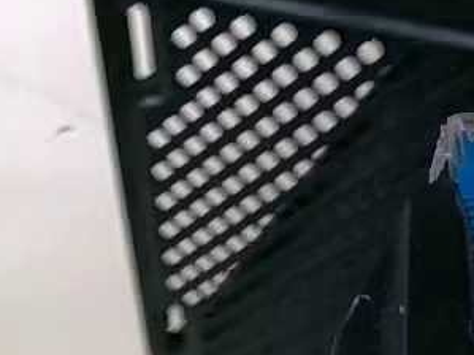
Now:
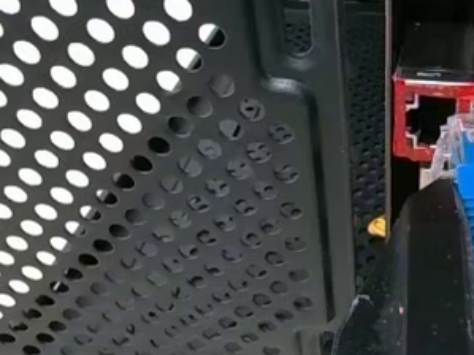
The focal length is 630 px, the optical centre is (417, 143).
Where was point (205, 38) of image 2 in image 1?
hidden
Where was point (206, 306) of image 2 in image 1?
hidden
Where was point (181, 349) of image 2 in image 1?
out of view
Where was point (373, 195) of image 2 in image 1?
out of view
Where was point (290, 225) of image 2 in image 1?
out of view
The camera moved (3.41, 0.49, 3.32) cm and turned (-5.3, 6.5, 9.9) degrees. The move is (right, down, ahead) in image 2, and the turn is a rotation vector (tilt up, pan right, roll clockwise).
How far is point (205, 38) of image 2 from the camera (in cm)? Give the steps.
Match in image 1: hidden, so can't triangulate
Depth by eye ≈ 12.2 cm
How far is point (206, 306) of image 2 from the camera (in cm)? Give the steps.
Match in image 1: hidden, so can't triangulate
Depth by eye ≈ 17.0 cm
